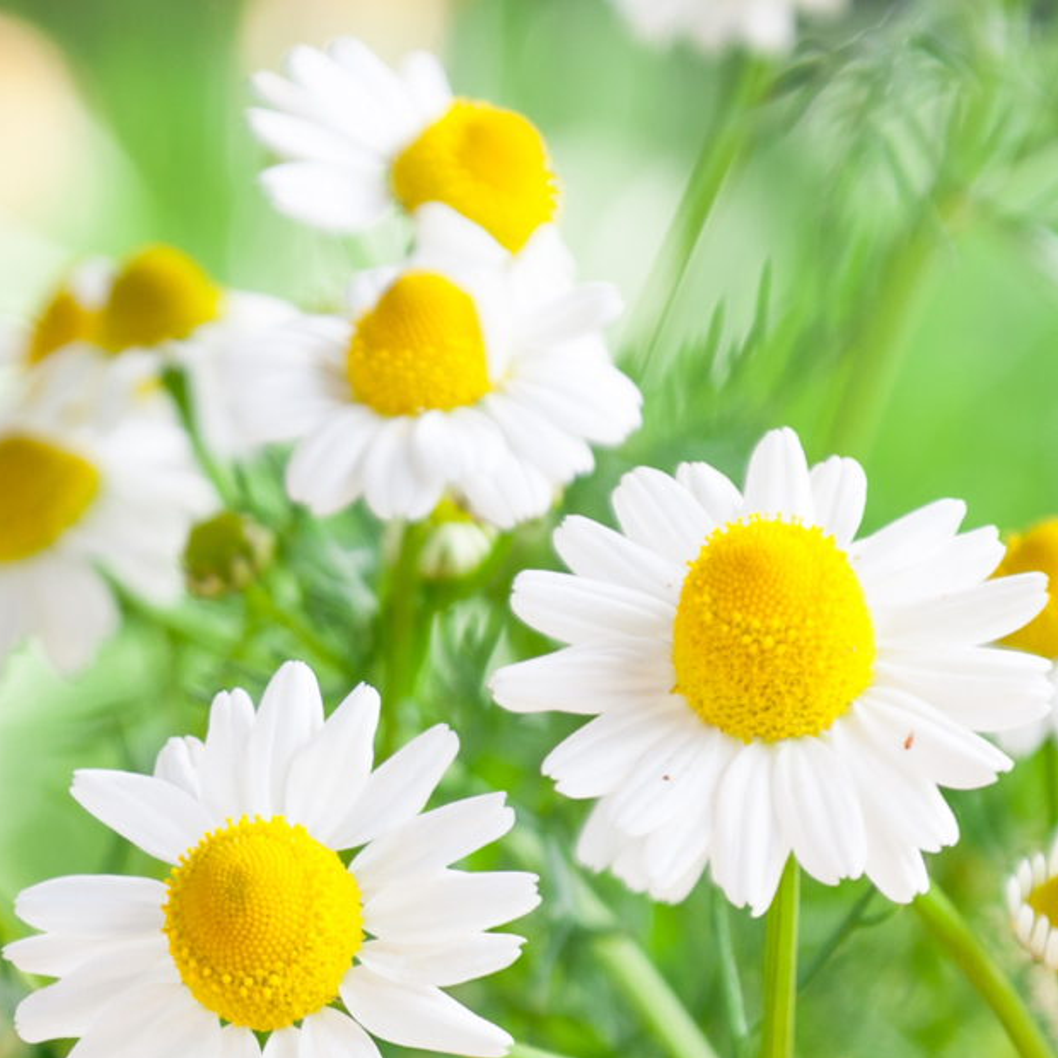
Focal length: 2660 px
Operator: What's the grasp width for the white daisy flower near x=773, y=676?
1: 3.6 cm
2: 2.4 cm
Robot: 2
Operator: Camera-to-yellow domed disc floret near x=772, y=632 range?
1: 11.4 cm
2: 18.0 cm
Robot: 1
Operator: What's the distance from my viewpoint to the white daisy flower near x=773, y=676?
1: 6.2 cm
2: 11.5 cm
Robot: 2
